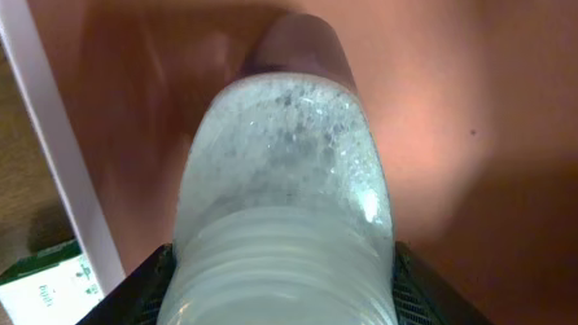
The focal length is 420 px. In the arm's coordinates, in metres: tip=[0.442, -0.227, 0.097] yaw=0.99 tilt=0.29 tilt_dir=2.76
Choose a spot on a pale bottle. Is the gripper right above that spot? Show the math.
Pale bottle: at (280, 181)
Spot straight below the gripper: (300, 152)
Offset right in the picture ≈ -0.001 m
Offset up in the picture ≈ 0.023 m, after correcting for the viewing angle (in raw pixels, the point is below the landing spot)
Picture right, in the arm's axes = (cos(yaw), sin(yaw)) = (cos(0.99), sin(0.99)) = (0.549, 0.836)
Picture up, in the arm's axes = (-sin(yaw), cos(yaw)) = (-0.836, 0.549)
Move = offset right · picture right + offset up · picture up = -0.001 · (0.549, 0.836) + 0.023 · (-0.836, 0.549) = (-0.020, 0.012) m
Goal = tip + move = (0.442, -0.227) + (-0.020, 0.012) = (0.422, -0.215) m
Length of the move = √((-0.020)² + 0.012²) = 0.023 m
Lined up (within 0.02 m)? 0.023 ≥ 0.02, so no
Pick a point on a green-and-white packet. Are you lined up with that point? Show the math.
Green-and-white packet: at (47, 291)
Spot straight below the gripper: (300, 152)
Offset right in the picture ≈ -0.113 m
Offset up in the picture ≈ -0.061 m
Picture right, in the arm's axes = (cos(yaw), sin(yaw)) = (cos(0.99), sin(0.99)) = (0.549, 0.836)
Picture up, in the arm's axes = (-sin(yaw), cos(yaw)) = (-0.836, 0.549)
Move = offset right · picture right + offset up · picture up = -0.113 · (0.549, 0.836) + (-0.061) · (-0.836, 0.549) = (-0.011, -0.128) m
Goal = tip + move = (0.442, -0.227) + (-0.011, -0.128) = (0.431, -0.355) m
Length of the move = √((-0.011)² + (-0.128)²) = 0.128 m
Lined up (within 0.02 m)? 0.128 ≥ 0.02, so no
